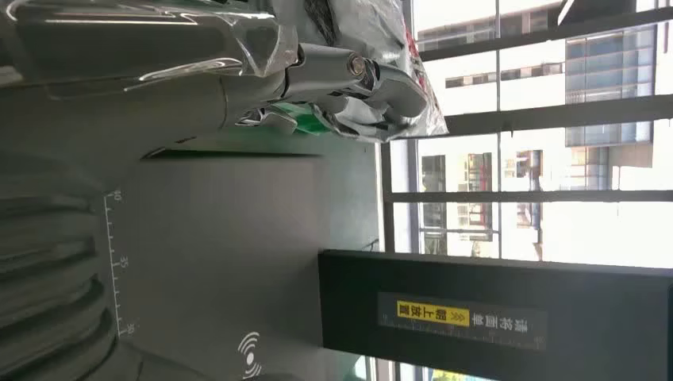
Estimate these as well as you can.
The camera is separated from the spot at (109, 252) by 22.3 cm.
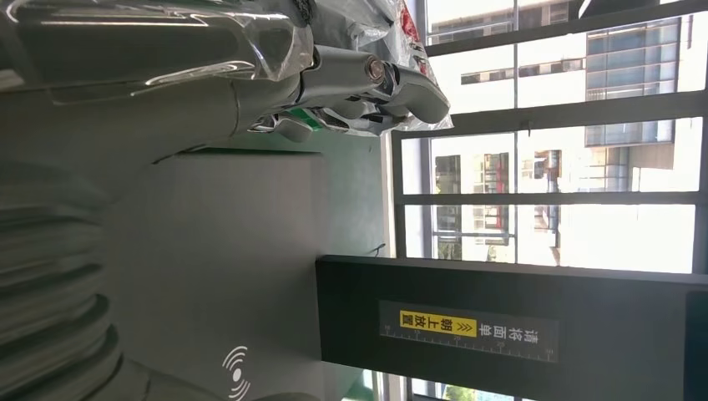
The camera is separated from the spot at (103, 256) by 22.7 cm.
